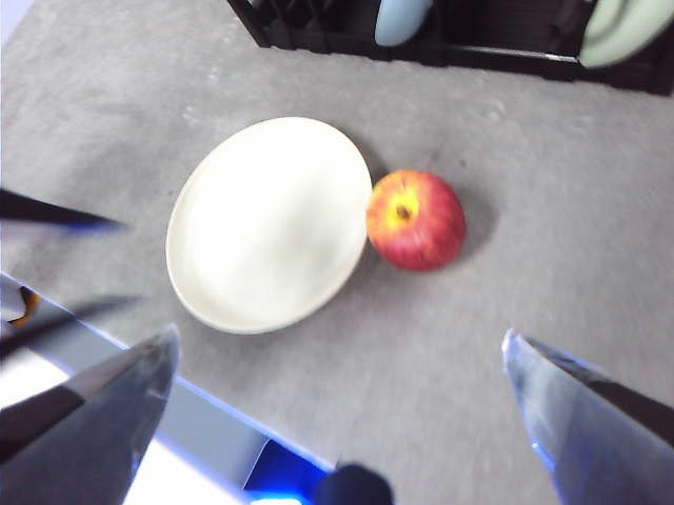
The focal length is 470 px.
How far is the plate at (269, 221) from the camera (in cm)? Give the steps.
Physical size ≈ 20.3 cm
Edges: (255, 334), (279, 118)
Size in the image = √((279 − 255)² + (334 − 118)²) = 217 px
Distance from the camera = focal length × physical size / size in the image = 470 × 20.3 / 217 = 44.0 cm
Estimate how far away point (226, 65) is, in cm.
54.2
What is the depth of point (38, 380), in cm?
47.7
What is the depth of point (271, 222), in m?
0.442
